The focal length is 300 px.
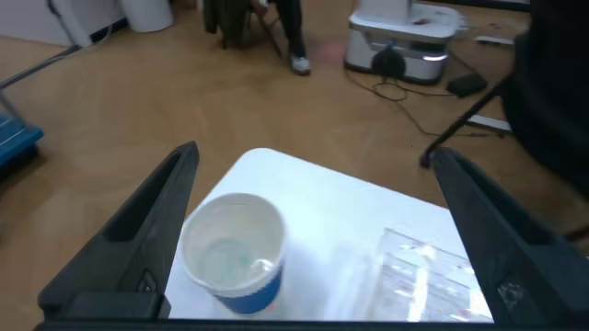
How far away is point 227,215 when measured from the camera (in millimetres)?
226

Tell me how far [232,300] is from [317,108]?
4.860 feet

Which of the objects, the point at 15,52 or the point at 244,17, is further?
the point at 15,52

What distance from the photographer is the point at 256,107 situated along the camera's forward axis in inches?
64.95

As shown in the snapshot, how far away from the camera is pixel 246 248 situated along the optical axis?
21.0cm

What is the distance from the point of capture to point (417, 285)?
255 millimetres

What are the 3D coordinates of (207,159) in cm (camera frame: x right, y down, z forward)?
(-38.3, -2.3, 139.3)

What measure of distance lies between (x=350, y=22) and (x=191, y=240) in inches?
68.57

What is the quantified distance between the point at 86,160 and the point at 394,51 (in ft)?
5.555

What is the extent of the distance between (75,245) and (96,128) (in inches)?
28.64

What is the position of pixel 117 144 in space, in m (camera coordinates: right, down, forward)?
(-0.872, -0.100, 1.498)

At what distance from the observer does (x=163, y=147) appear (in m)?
1.464

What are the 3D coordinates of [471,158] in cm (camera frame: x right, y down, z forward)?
(81.6, -2.7, 132.3)

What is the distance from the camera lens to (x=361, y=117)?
1.541m

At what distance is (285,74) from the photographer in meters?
1.858

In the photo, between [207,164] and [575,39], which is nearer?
[575,39]

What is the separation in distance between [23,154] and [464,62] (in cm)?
255.6

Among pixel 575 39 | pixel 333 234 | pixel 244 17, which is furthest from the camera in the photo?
pixel 244 17

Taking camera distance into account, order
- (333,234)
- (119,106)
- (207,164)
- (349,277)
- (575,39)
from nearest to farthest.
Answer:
(349,277), (333,234), (575,39), (207,164), (119,106)

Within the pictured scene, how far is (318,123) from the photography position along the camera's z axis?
1524 millimetres

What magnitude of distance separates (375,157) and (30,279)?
1410 millimetres

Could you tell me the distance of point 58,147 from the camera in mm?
1504

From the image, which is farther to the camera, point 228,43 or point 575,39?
point 228,43
